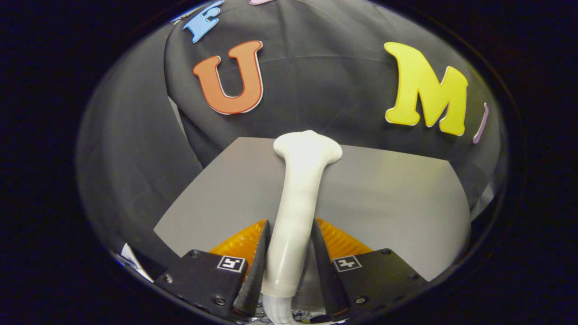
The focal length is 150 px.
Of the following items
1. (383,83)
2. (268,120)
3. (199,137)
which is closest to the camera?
(383,83)

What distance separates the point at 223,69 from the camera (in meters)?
0.321

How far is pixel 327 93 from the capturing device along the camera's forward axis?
0.350 m

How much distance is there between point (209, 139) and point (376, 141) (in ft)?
2.092

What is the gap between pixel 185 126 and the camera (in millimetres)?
491

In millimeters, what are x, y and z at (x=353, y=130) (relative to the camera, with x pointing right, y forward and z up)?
(188, 416, 120)

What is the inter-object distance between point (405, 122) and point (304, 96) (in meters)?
0.331

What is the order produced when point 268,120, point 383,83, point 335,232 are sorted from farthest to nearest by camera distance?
point 268,120 → point 383,83 → point 335,232

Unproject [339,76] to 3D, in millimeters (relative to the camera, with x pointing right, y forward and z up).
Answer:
(124, 307, 269)

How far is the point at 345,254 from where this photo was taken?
0.071 metres

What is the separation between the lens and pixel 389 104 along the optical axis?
0.321 meters

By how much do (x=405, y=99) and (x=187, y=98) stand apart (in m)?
0.747

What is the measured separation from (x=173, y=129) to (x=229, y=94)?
1.110 feet

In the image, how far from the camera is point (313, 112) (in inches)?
15.80

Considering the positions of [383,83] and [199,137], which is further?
[199,137]

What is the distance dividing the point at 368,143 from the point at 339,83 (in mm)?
243

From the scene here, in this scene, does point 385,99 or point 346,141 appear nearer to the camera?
point 385,99

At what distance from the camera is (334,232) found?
4.11 inches

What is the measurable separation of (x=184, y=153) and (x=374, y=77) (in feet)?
2.693

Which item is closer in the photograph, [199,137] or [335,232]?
[335,232]

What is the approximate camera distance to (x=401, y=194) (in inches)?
5.27

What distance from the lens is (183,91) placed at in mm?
363

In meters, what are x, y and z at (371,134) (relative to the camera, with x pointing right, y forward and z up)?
(0.251, 0.410, 0.108)
